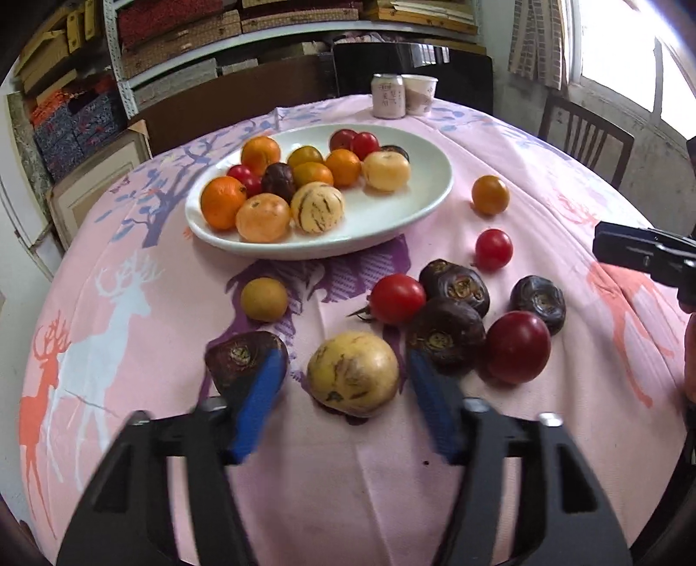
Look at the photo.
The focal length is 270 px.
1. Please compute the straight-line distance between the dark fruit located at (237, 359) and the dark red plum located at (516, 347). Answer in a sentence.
distance from the dark fruit located at (237, 359) to the dark red plum located at (516, 347) is roughly 137mm
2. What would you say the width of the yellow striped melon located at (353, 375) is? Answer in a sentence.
The physical width of the yellow striped melon located at (353, 375) comes out to 39mm.
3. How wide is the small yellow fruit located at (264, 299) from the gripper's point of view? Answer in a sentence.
Side to side, the width of the small yellow fruit located at (264, 299) is about 30mm.
